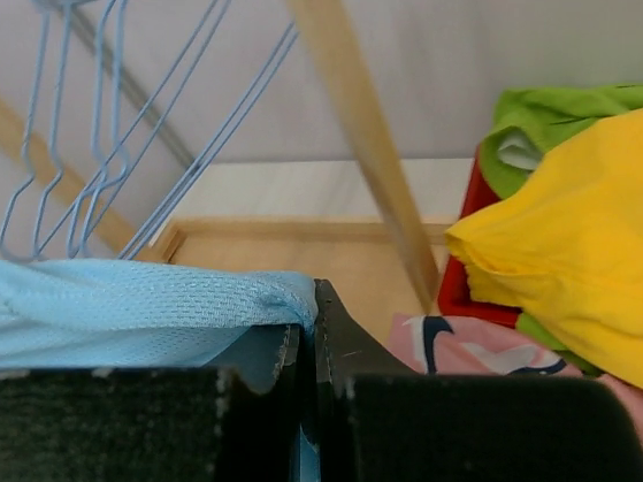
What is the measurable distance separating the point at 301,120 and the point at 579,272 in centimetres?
54.2

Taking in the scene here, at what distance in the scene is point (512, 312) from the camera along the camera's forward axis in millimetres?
482

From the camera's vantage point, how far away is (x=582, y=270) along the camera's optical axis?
387 millimetres

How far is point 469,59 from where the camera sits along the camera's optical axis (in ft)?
2.013

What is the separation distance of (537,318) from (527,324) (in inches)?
1.09

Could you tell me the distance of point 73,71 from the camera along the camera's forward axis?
85.0 cm

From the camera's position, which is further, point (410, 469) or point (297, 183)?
point (297, 183)

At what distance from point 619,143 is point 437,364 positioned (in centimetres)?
26.5

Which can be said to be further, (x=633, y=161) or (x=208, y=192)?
(x=208, y=192)

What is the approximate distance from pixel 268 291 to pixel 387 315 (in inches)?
20.50

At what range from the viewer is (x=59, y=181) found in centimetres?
68.5

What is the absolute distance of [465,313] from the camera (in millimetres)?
499

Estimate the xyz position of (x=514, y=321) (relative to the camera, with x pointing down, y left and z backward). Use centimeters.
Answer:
(8.2, -19.6, -47.2)

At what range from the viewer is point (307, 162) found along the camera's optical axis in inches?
34.84

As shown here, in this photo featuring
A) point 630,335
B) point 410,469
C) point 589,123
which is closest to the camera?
point 410,469

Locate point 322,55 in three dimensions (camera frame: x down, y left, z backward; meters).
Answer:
(-0.131, 0.000, -0.327)

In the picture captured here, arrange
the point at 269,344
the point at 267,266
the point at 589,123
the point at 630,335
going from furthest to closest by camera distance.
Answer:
the point at 267,266 → the point at 589,123 → the point at 630,335 → the point at 269,344

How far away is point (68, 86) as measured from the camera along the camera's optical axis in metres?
0.850

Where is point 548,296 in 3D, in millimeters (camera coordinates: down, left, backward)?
(49, -200, -411)

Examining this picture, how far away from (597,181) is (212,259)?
61.9 centimetres

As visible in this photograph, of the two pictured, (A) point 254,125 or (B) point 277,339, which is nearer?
(B) point 277,339

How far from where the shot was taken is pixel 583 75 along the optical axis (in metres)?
0.580

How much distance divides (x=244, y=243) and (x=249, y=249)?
0.022 meters
